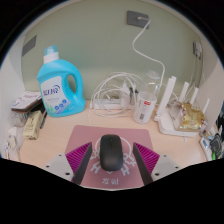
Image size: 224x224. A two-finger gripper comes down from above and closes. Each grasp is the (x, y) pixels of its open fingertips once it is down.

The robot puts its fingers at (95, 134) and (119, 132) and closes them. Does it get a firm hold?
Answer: No

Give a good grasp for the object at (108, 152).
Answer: [[96, 152], [125, 152]]

